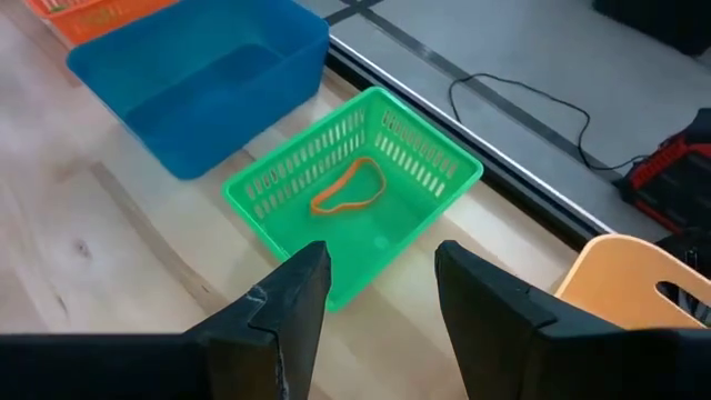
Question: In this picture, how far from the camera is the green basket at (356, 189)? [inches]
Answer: 12.1 in

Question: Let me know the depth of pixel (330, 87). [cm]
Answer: 37.0 cm

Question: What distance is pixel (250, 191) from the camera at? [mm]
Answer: 254 mm

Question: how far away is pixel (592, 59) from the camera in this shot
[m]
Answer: 1.787 m

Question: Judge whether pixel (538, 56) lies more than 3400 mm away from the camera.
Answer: No

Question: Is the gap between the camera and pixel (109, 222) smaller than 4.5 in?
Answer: No

